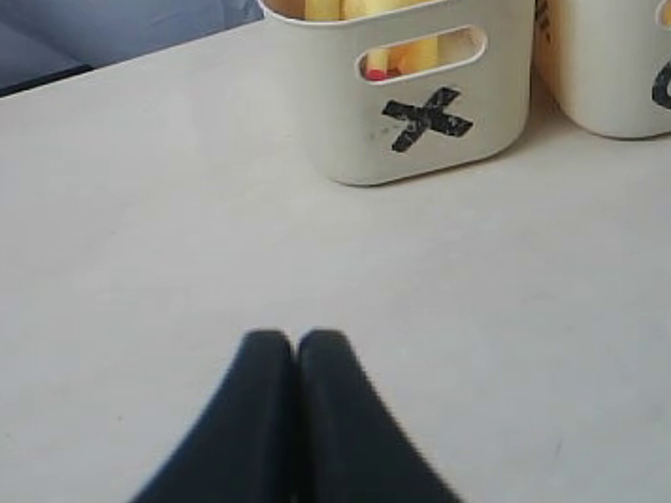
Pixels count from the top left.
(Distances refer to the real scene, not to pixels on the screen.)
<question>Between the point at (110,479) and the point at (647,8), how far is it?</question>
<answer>Straight-line distance, the point at (647,8) to the point at (110,479): 411 mm.</answer>
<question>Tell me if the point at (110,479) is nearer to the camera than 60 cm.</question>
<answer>yes</answer>
